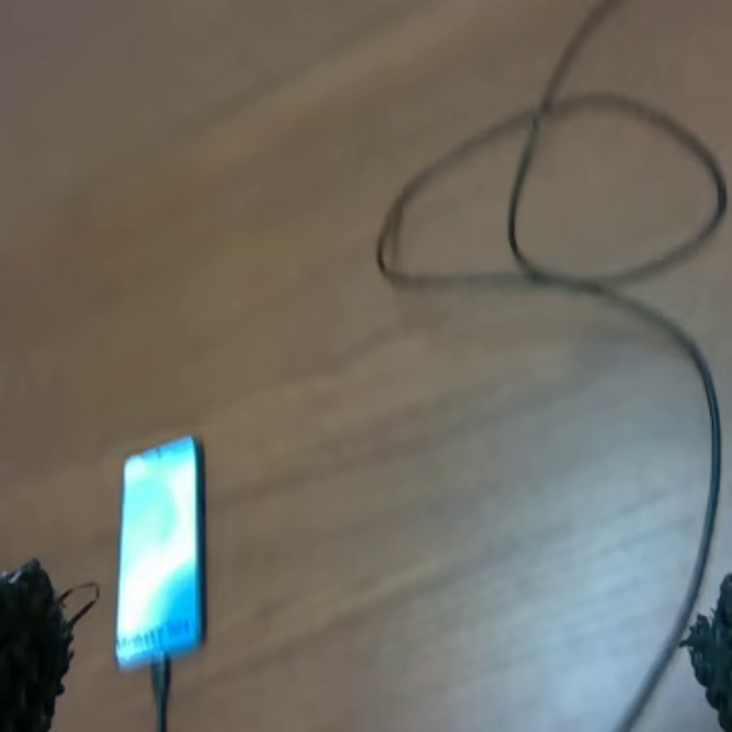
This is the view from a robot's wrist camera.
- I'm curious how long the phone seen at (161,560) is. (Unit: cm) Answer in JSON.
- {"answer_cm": 15.9}
